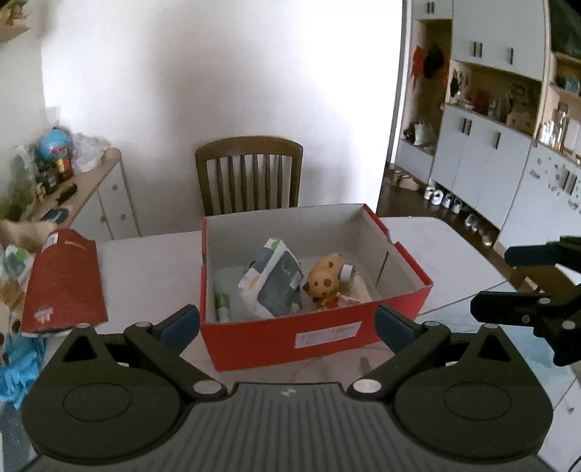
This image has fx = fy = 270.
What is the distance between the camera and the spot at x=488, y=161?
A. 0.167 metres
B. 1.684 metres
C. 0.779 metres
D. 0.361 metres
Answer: B. 1.684 metres
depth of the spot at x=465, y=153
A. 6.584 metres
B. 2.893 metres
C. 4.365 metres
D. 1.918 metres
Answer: D. 1.918 metres
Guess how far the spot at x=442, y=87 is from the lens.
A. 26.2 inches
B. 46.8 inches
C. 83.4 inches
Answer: C. 83.4 inches
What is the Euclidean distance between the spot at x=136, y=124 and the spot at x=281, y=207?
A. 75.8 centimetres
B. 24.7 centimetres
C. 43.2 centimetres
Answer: A. 75.8 centimetres
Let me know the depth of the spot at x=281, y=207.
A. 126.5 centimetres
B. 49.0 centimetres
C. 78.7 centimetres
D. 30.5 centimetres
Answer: A. 126.5 centimetres
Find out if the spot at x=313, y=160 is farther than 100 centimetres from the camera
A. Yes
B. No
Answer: A. Yes
